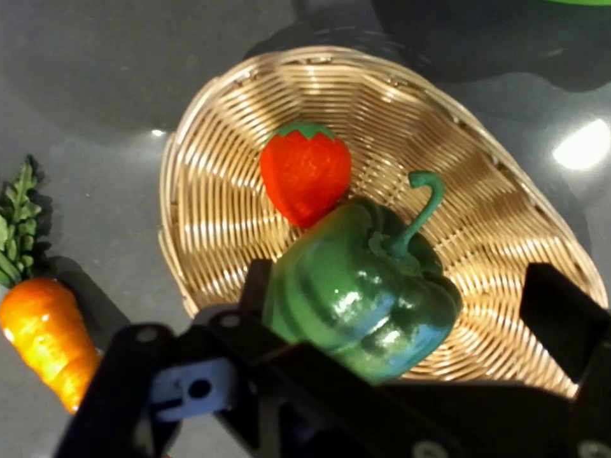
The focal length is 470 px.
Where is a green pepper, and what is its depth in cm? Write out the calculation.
Pixel: (363, 299)
Edge pixels: (324, 217), (433, 350)
Span in pixels = √((433 - 324)² + (350 - 217)²) = 172 px
True span ≈ 7.0 cm
Depth = focal length · true span / span in pixels = 470 · 7.0 / 172 = 19.1 cm
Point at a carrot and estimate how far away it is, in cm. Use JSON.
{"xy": [41, 322], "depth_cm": 26.0}
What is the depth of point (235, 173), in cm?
24.1
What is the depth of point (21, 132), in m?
0.279
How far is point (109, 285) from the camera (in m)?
0.293
